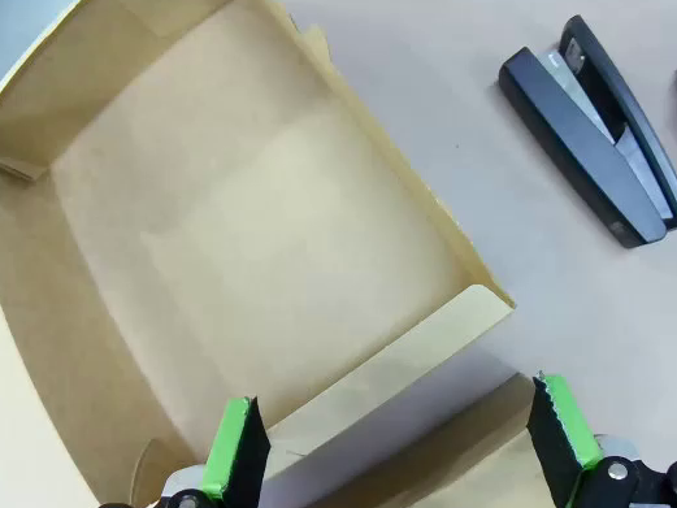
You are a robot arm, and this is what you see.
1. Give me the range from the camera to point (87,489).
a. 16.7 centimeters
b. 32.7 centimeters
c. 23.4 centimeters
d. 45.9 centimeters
a.
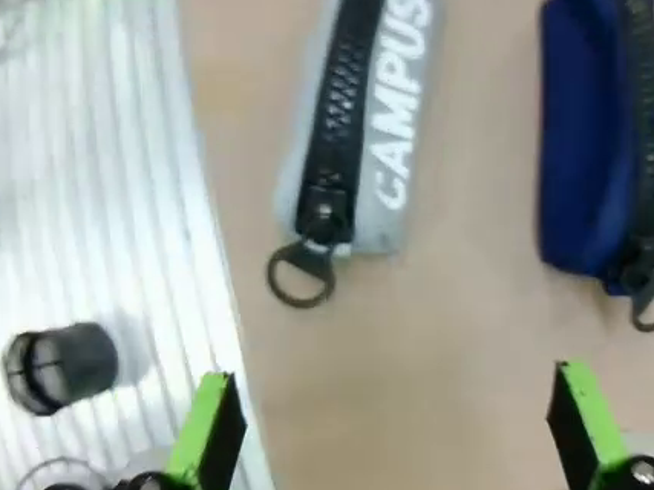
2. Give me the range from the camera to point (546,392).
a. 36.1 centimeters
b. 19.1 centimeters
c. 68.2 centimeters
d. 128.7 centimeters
a.
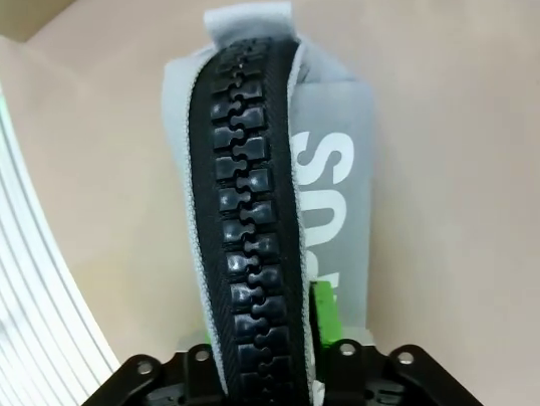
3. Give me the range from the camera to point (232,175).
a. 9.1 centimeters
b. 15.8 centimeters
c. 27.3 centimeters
a.
